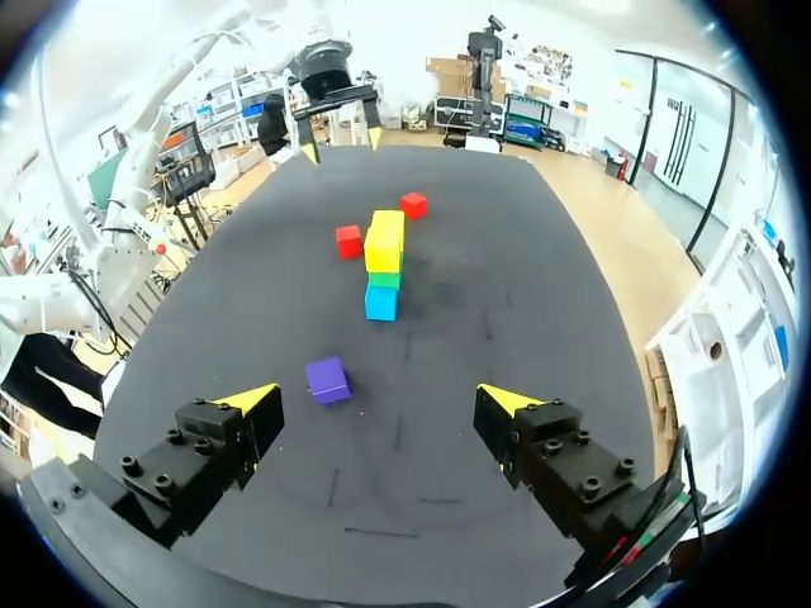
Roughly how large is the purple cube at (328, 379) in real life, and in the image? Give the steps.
Physical span: about 3.7 cm
Edge pixels: (322, 360), (335, 402)
Span in the image = sqrt((335 - 322)^2 + (402 - 360)^2) = 44 px
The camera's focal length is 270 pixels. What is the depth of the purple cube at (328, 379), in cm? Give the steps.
Distance = focal length * physical span / span in the image = 270 * 3.7 / 44 = 22.7 cm
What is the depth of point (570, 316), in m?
0.27
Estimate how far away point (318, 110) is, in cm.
33.6
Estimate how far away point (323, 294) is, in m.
0.31
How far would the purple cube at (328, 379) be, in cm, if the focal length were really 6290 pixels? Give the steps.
Distance = focal length * physical span / span in the image = 6290 * 3.7 / 44 = 528.9 cm
